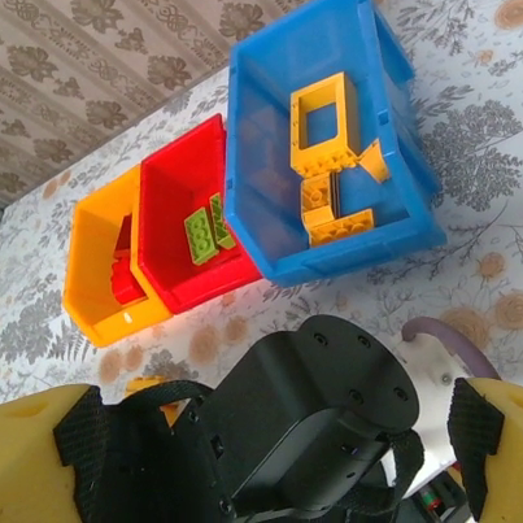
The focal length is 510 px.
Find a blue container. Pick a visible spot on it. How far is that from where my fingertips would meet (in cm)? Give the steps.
Where the fingertips would meet: at (277, 404), depth ≈ 9.3 cm
Blue container: at (338, 33), depth ≈ 49.5 cm
Forward = object depth - fingertip depth = 49.5 - 9.3 = 40.2 cm
Right of the fingertips ≈ 6.4 cm
Down from the fingertips ≈ -21.0 cm
Straight-line distance = √(forward² + right² + down²) = √(40.2² + 6.4² + (-21.0)²) = 45.8 cm
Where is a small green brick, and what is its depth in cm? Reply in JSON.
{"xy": [199, 234], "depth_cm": 57.6}
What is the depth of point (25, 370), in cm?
69.4
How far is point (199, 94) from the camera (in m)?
0.729
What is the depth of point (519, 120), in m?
0.423
